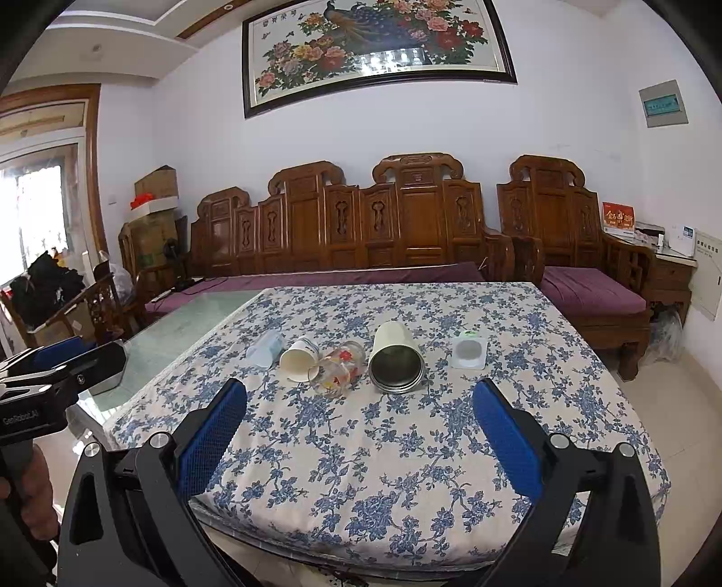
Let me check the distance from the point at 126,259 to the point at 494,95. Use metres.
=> about 2.791 metres
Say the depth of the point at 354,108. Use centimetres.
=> about 138.8 centimetres
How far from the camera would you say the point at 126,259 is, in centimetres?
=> about 158.0 centimetres
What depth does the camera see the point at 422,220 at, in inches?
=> about 57.9 inches
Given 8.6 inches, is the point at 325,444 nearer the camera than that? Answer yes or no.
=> no
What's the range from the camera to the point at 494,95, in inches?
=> about 45.3 inches
